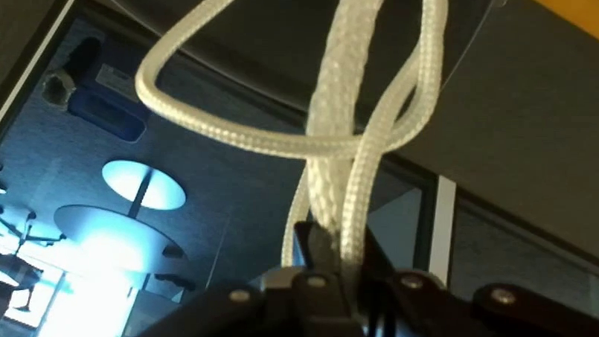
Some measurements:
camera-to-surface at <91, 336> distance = 15.5 feet
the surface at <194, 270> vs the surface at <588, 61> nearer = The surface at <588, 61>
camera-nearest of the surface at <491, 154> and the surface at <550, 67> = The surface at <550, 67>
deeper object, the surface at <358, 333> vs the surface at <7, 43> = The surface at <7, 43>
